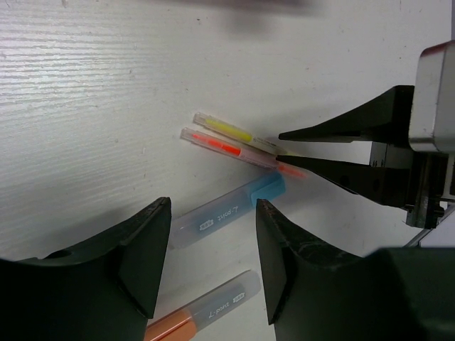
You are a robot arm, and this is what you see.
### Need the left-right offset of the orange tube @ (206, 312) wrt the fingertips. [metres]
left by 0.007

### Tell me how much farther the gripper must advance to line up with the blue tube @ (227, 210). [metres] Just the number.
0.039

